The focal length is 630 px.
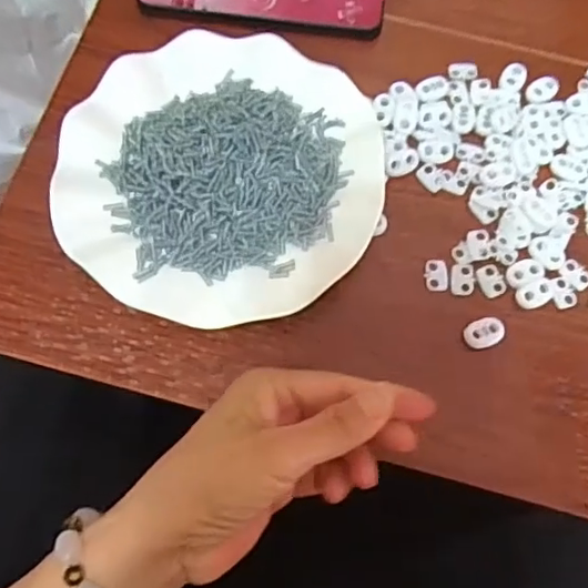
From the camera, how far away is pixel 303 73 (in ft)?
1.285

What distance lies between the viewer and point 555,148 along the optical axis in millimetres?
396

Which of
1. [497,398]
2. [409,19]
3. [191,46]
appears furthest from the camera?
[409,19]

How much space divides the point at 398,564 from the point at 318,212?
22.3 centimetres

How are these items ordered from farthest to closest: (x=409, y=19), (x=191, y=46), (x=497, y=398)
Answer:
1. (x=409, y=19)
2. (x=191, y=46)
3. (x=497, y=398)

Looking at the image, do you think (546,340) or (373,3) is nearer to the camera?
(546,340)

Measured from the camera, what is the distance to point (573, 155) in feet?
1.292

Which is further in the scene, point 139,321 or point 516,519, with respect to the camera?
point 516,519

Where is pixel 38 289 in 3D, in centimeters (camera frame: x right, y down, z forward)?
(-14.9, -0.3, 36.6)

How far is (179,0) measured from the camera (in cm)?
42.0

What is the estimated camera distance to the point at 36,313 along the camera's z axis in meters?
0.362

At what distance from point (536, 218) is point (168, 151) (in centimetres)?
22.0

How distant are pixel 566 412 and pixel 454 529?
12.2cm

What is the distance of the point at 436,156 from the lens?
15.42 inches

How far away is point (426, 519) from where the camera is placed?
40.6 centimetres

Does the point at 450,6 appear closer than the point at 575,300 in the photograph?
No

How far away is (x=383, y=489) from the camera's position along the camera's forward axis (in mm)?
397

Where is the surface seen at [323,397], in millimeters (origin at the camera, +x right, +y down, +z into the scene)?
(14, 49, 294)

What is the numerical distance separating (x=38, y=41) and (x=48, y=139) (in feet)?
1.192

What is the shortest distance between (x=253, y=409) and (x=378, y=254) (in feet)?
0.450

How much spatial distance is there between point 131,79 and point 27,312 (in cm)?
15.3

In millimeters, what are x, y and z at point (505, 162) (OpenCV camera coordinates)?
(131, -81, 390)

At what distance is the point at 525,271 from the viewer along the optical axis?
36.7cm
